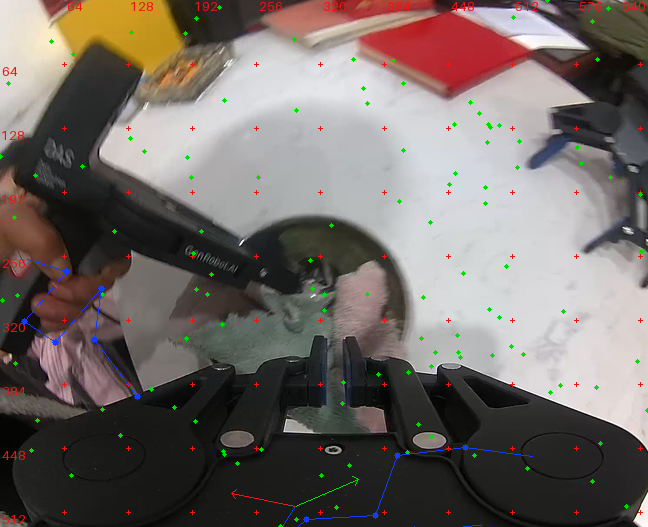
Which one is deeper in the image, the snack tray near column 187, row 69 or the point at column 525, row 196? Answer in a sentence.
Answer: Checking the point at column 525, row 196 against the snack tray near column 187, row 69, the farther from the camera turns out to be the snack tray near column 187, row 69.
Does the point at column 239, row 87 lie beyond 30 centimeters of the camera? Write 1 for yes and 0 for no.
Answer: 1
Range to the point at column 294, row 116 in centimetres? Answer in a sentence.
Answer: The camera depth at the point at column 294, row 116 is 36.3 centimeters.
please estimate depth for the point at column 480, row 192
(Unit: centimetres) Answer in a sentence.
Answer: The point at column 480, row 192 is at a depth of 28.1 centimeters.
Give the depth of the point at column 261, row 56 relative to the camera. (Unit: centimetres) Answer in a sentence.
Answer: From where the picture was taken, the point at column 261, row 56 is about 45.6 centimeters away.
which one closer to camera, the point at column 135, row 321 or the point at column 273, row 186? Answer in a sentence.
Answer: Measured from the camera, the closer of the point at column 135, row 321 and the point at column 273, row 186 is the point at column 135, row 321.
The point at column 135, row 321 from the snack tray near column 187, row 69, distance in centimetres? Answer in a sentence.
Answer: The 3D distance between the point at column 135, row 321 and the snack tray near column 187, row 69 comes to 40.2 centimeters.
